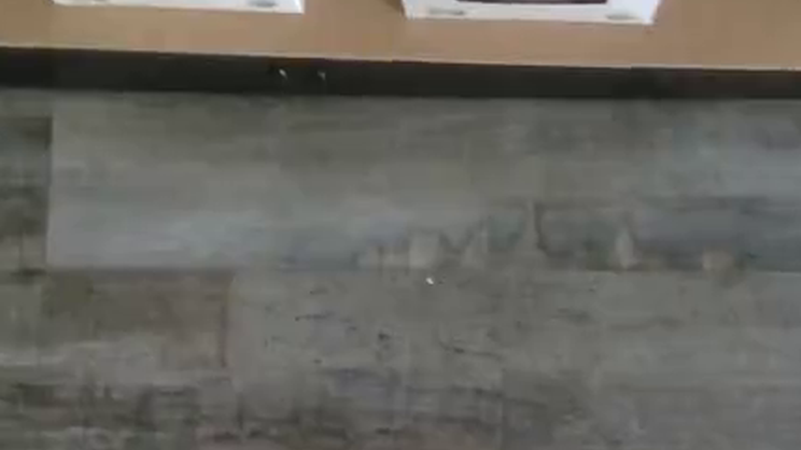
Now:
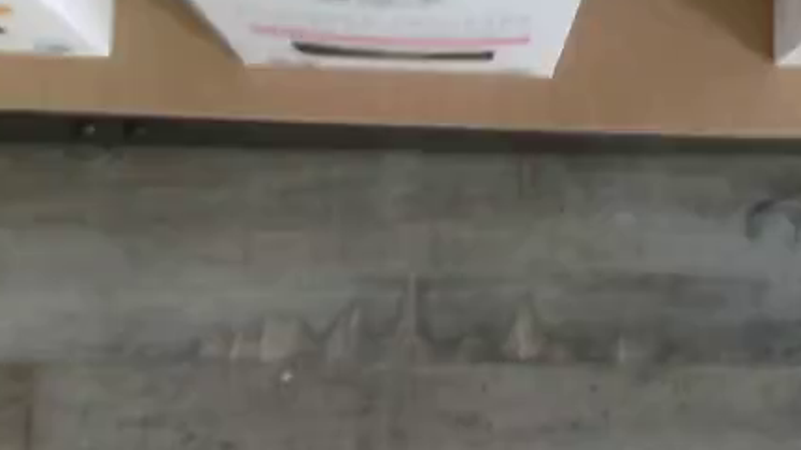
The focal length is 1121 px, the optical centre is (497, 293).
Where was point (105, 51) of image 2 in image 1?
[299, 7]
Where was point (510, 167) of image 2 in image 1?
[612, 110]
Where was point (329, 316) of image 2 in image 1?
[464, 232]
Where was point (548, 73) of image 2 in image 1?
[646, 20]
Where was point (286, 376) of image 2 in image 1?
[430, 280]
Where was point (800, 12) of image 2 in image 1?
out of view
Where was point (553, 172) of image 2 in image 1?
[647, 114]
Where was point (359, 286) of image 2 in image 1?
[488, 208]
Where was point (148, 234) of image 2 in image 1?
[319, 167]
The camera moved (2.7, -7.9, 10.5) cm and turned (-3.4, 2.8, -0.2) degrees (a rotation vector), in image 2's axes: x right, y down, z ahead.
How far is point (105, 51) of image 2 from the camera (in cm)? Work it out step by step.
In image 1: (299, 7)
Lens distortion: small
Without the rotation = (299, 7) rotated by (3.4, -2.8, 0.2) degrees = (239, -69)
Parallax in x = 239 − 105 = 134 px
Pixels from centre = 239 − 497 = -258 px
Depth = (focal length × move right − pixels from centre × move ahead) ÷ parallax = (1121 × 2.7 − (-258) × 10.5) ÷ 134 = (3026.7 − (-2709)) ÷ 134 = 5735.7 ÷ 134 = 42.8 cm
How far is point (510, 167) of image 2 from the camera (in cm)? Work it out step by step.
In image 1: (612, 110)
Lens distortion: small
Without the rotation = (612, 110) rotated by (3.4, -2.8, 0.2) degrees = (559, 42)
Parallax in y = 42 − 167 = -125 px
Pixels from centre = 42 − 293 = -251 px
Depth = (focal length × move down − pixels from centre × move ahead) ÷ parallax = (1121 × (-7.9) − (-251) × 10.5) ÷ (-125) = (-8855.9 − (-2635.5)) ÷ (-125) = -6220.4 ÷ (-125) = 49.8 cm
